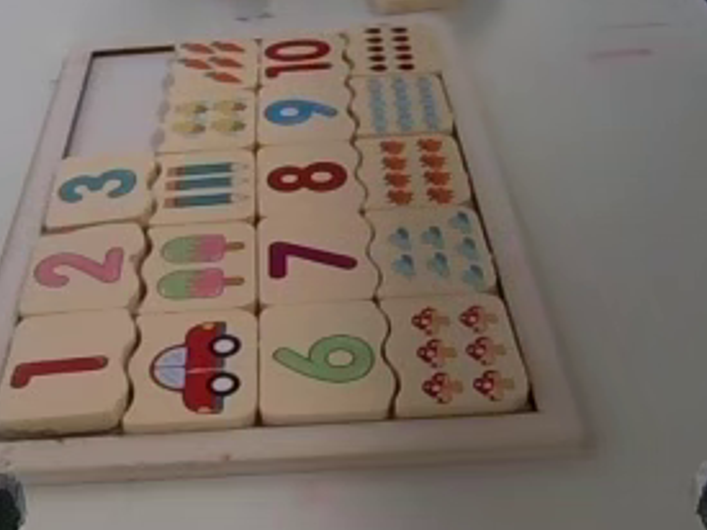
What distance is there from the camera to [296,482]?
0.20 meters

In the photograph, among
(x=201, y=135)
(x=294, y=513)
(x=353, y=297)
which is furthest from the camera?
(x=201, y=135)

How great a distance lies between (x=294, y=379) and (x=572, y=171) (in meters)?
0.12

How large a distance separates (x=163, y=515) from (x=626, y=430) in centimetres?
9.8

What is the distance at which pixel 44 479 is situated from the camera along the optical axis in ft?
0.66

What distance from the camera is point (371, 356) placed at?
22.1 centimetres

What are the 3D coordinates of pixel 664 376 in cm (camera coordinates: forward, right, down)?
(22.7, 6.9, 2.5)

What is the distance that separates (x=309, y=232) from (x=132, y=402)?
0.07 m

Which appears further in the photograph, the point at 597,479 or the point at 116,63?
the point at 116,63

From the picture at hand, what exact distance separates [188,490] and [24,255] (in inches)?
3.62

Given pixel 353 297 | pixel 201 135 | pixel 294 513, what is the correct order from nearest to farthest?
pixel 294 513
pixel 353 297
pixel 201 135

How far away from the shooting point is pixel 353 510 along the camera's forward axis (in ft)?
0.64

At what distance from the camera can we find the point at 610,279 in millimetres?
254

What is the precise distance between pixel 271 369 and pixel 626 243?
0.338ft

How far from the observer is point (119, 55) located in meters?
0.36

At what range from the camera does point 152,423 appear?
0.20m

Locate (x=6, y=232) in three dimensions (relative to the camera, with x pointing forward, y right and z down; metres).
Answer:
(0.274, -0.095, -0.009)

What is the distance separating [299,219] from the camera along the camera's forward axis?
26.4cm

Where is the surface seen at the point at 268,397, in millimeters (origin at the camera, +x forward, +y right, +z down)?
(211, -18, 28)

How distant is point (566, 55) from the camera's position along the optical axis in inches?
13.68

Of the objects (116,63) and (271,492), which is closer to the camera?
(271,492)

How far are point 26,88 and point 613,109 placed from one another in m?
0.19

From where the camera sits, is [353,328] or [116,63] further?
[116,63]
